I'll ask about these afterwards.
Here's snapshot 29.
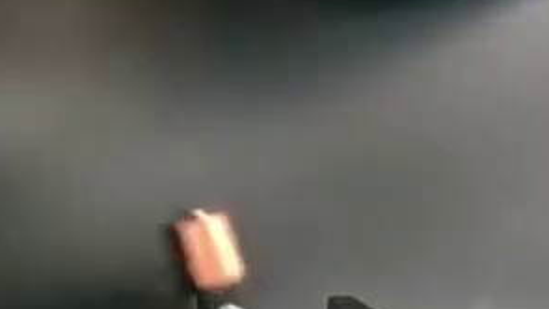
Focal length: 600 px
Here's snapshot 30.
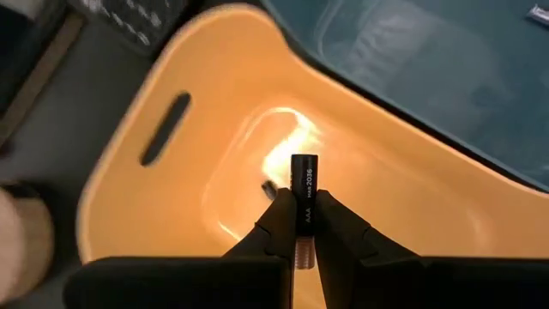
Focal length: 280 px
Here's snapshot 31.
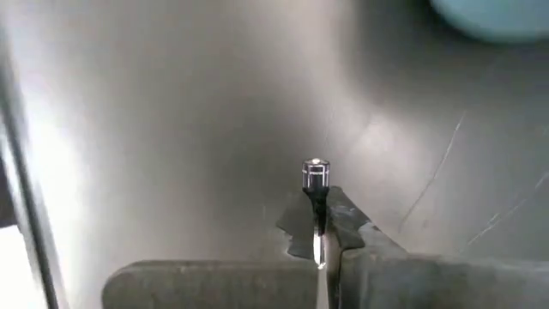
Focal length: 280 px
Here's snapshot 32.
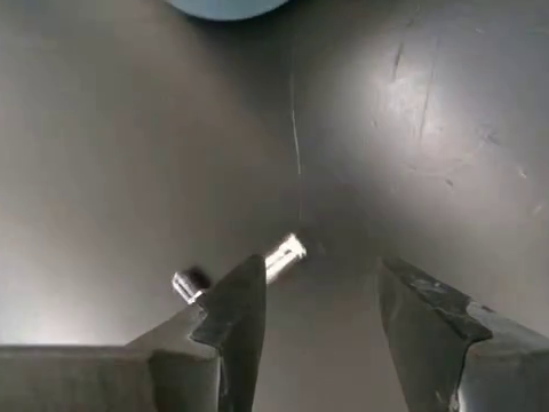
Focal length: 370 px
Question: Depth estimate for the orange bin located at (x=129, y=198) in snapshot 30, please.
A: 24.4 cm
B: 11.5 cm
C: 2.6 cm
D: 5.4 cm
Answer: A: 24.4 cm

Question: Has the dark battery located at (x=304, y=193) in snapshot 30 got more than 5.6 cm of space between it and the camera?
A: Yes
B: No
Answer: A: Yes

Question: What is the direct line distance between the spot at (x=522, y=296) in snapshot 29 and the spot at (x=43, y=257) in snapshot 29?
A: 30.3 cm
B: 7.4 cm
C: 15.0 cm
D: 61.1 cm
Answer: C: 15.0 cm

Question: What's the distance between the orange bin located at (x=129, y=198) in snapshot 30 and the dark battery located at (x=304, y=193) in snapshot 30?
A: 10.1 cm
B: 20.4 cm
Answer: B: 20.4 cm

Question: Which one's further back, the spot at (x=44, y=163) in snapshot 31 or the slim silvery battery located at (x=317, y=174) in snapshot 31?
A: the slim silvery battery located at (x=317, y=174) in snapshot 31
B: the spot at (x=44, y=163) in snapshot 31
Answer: B: the spot at (x=44, y=163) in snapshot 31

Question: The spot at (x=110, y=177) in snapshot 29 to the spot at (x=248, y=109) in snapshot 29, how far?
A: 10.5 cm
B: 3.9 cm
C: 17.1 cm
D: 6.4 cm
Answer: B: 3.9 cm

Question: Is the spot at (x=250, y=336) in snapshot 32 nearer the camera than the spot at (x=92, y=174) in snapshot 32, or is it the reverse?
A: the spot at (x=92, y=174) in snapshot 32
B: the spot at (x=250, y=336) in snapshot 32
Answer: B: the spot at (x=250, y=336) in snapshot 32

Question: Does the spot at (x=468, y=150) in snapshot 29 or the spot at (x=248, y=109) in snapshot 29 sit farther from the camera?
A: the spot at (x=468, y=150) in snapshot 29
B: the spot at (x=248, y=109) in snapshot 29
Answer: A: the spot at (x=468, y=150) in snapshot 29

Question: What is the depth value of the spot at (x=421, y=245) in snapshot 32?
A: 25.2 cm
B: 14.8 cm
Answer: B: 14.8 cm

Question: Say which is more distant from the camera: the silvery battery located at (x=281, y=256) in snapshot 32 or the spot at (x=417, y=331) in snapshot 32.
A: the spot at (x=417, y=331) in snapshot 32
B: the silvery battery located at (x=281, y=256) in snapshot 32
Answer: B: the silvery battery located at (x=281, y=256) in snapshot 32

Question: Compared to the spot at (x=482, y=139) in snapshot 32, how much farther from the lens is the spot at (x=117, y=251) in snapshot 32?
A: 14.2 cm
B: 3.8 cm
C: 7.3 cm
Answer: B: 3.8 cm

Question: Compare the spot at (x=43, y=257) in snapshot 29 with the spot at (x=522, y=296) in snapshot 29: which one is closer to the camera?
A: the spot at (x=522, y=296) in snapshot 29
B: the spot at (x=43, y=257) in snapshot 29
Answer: B: the spot at (x=43, y=257) in snapshot 29

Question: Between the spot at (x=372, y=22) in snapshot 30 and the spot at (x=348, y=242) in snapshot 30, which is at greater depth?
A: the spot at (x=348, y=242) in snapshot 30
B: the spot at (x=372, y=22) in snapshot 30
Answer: B: the spot at (x=372, y=22) in snapshot 30

